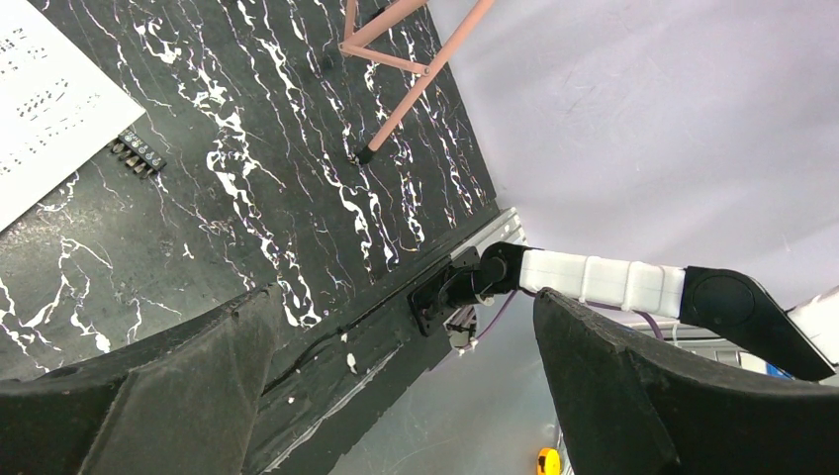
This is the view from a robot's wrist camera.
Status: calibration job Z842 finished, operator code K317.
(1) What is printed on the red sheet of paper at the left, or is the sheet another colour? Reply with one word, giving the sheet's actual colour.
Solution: White
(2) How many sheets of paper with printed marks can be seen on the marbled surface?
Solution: Just one
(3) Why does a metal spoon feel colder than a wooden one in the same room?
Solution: Metal conducts heat away from your hand faster than wood does.
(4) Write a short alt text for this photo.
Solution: Gripper above a dark marbled tabletop
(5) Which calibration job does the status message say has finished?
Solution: The calibration job that finished is Z842.
(6) What is the lateral distance, with direction, from the gripper tips to the small black comb-like clip near <137, 153>?
Solution: Left 24.1 centimetres.
